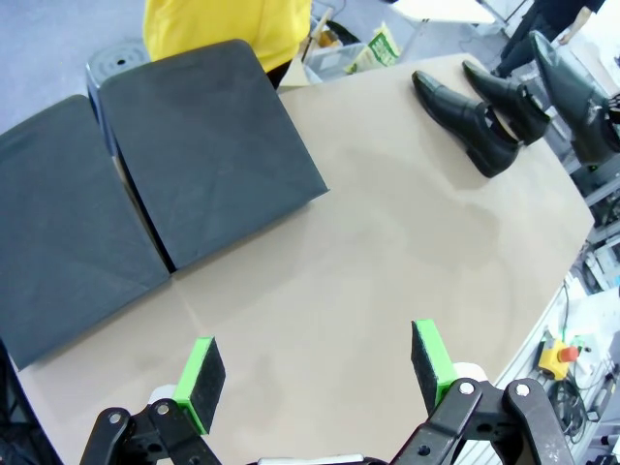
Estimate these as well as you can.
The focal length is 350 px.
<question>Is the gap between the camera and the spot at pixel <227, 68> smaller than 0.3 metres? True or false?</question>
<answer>False.</answer>
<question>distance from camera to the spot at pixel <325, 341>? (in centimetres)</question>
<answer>43.6</answer>
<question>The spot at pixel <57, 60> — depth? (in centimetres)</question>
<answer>140.5</answer>
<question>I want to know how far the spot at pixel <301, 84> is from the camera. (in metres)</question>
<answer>1.550</answer>
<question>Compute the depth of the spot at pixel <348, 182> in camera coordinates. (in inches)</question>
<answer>21.2</answer>
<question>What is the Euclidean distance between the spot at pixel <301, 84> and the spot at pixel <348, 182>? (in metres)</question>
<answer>1.200</answer>
